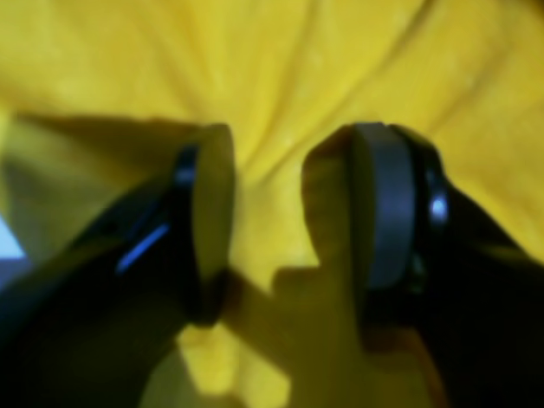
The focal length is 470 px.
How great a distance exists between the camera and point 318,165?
11.2cm

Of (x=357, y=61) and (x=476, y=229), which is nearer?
(x=476, y=229)

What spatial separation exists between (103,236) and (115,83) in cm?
4.8

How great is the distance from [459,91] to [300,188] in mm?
50

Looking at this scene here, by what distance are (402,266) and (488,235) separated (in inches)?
0.65

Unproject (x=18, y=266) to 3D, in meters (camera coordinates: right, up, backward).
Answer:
(-0.055, -0.014, -0.107)

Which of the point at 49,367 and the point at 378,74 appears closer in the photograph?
the point at 49,367

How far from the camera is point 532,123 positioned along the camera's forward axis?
118 millimetres

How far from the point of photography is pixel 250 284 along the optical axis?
0.368 ft

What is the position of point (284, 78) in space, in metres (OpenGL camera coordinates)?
(0.003, 0.031, -0.116)

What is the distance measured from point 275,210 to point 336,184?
1.6 cm

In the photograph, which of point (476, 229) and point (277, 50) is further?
point (277, 50)

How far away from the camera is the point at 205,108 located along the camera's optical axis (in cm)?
11.5

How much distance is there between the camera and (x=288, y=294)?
0.366 ft

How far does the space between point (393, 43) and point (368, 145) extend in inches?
1.66

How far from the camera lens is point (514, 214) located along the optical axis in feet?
0.364

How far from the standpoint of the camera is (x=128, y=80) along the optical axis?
115 mm

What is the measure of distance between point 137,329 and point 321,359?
45 millimetres

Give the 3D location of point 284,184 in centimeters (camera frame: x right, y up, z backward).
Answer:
(0.3, 0.5, -11.1)

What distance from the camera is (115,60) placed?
11.5cm

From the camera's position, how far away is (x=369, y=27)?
0.117 meters
